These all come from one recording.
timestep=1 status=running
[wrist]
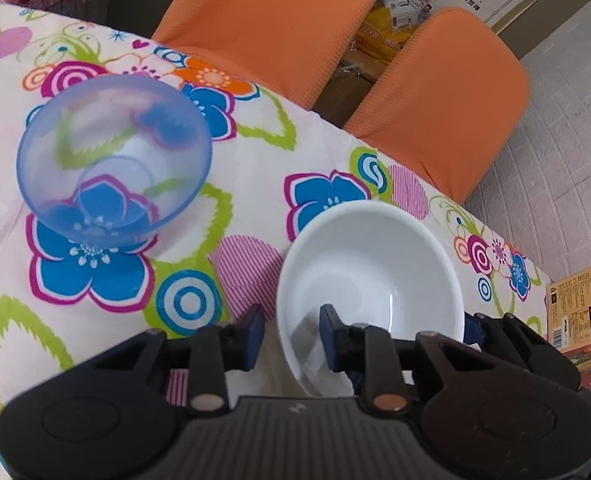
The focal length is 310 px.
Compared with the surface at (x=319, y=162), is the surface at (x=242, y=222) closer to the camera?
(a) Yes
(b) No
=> a
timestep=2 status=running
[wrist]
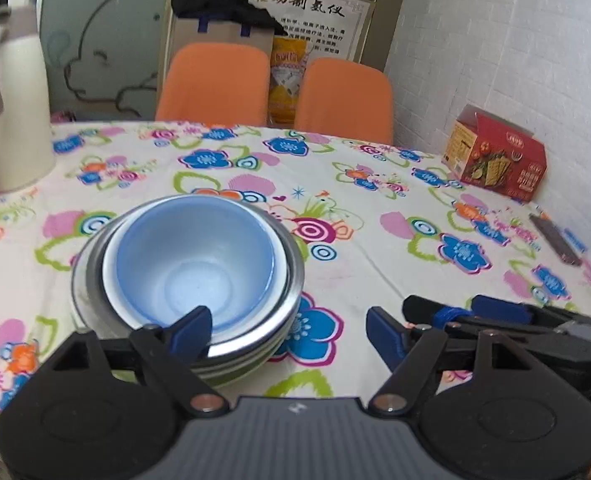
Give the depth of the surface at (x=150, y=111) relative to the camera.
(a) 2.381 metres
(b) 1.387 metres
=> b
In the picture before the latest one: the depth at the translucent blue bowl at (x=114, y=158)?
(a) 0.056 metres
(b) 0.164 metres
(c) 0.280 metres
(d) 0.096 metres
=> b
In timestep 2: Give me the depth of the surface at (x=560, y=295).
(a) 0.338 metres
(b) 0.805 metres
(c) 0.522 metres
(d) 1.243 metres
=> a
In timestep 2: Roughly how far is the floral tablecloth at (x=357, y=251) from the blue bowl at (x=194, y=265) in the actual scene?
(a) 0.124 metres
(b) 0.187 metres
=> b
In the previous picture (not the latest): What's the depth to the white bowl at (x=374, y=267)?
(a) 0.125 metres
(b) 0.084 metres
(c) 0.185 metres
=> c
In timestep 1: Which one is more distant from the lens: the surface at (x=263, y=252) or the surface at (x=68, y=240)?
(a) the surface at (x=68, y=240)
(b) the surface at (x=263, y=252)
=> b
